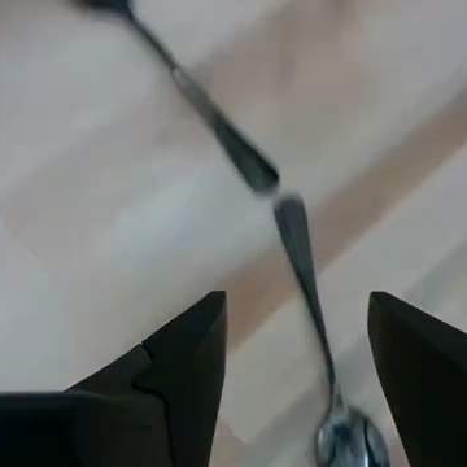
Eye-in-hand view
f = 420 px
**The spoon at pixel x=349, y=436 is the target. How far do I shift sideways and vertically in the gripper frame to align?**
3.8 centimetres to the right and 12.4 centimetres down

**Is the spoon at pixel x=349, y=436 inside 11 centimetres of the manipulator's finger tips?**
no

